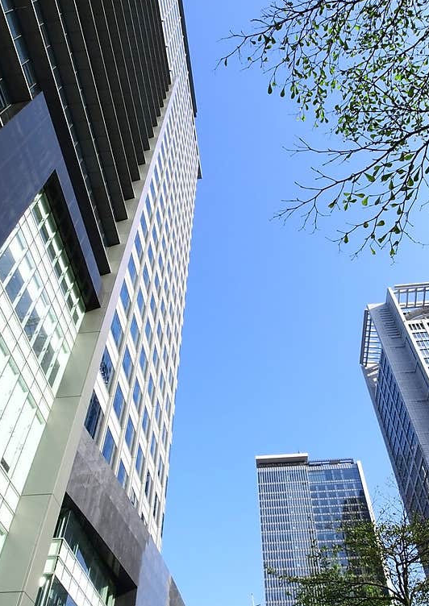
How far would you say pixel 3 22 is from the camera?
59.9 feet

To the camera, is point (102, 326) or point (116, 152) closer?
point (102, 326)

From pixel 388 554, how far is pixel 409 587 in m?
1.00

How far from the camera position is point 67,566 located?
18.4 metres

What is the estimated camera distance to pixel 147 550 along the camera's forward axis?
26.0 metres

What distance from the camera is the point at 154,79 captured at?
46.4 m

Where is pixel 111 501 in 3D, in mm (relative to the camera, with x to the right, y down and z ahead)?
(-4395, 8518, 22018)

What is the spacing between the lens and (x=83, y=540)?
2037cm

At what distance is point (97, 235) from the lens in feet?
82.1

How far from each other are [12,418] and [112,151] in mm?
17102

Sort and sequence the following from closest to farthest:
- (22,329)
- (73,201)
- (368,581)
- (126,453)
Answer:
(368,581) < (22,329) < (73,201) < (126,453)

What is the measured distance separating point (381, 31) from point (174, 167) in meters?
45.9

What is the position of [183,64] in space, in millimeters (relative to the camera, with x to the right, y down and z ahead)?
(-3747, -28578, 65946)

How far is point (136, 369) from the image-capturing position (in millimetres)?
31298

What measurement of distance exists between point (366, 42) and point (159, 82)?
146ft

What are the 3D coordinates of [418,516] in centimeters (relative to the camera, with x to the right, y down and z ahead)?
(673, 708, 1689)

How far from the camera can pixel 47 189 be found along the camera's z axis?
21.3 metres

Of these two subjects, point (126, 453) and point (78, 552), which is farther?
point (126, 453)

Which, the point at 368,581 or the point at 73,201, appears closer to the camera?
the point at 368,581

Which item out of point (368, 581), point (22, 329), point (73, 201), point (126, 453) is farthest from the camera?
point (126, 453)

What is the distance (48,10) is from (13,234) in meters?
10.6

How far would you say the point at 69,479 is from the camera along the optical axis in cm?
1805

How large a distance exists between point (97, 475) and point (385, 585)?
1151 centimetres
